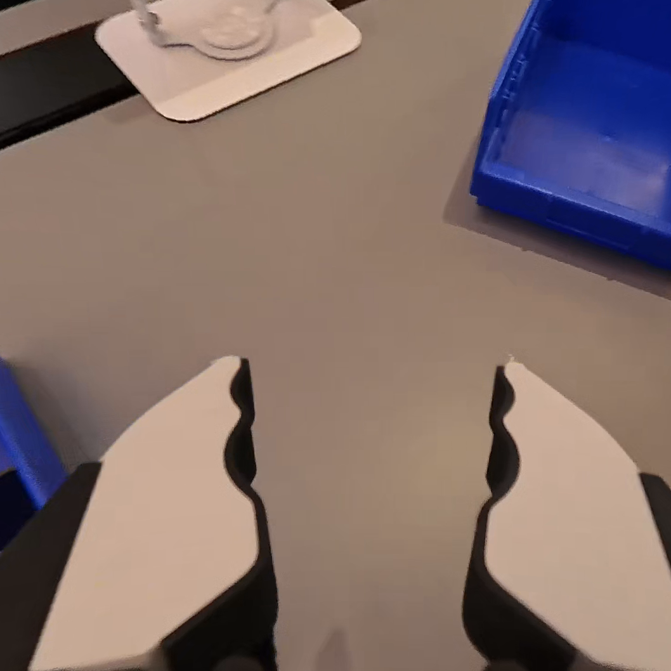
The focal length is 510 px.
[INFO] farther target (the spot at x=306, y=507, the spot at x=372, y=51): spot at x=372, y=51
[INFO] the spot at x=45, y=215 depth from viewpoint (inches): 18.0
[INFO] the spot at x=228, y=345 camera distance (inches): 15.5
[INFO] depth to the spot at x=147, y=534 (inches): 3.0
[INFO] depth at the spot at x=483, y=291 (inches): 16.4
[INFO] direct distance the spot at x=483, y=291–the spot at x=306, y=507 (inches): 8.8
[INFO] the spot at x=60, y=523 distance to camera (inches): 3.1
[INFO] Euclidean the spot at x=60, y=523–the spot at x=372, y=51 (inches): 23.1
